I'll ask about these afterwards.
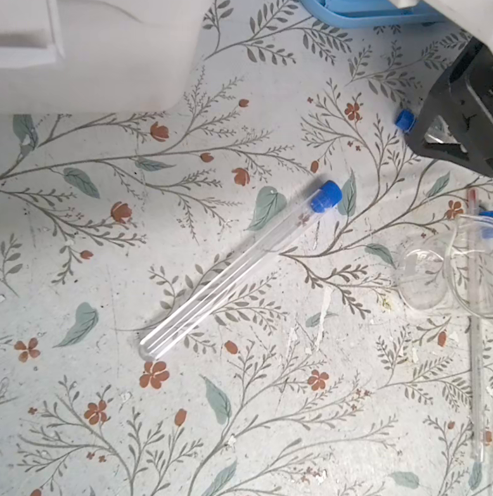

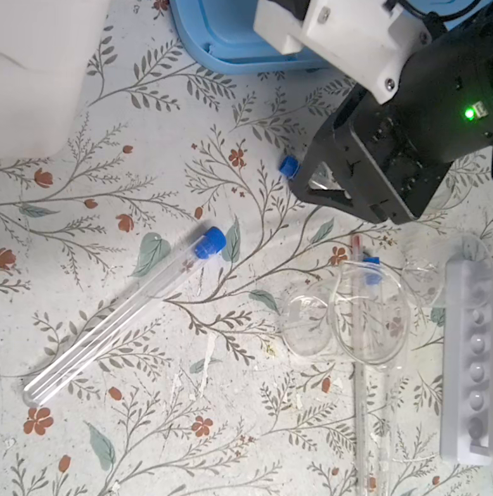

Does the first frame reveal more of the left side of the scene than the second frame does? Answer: yes
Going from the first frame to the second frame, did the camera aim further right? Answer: yes
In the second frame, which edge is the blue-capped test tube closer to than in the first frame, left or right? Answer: left
